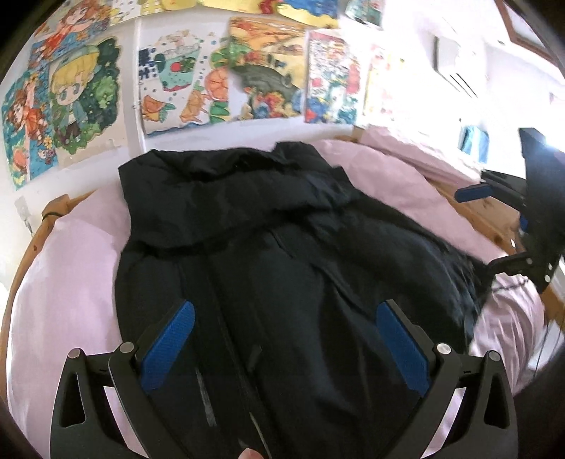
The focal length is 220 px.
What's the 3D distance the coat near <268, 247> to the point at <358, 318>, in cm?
16.5 centimeters.

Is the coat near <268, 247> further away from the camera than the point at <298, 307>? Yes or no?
Yes.

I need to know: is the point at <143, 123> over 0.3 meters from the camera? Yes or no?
Yes.

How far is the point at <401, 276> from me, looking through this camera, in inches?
9.3 inches.

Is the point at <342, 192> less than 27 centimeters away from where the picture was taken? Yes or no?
No.

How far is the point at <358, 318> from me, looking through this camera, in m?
0.202 meters.

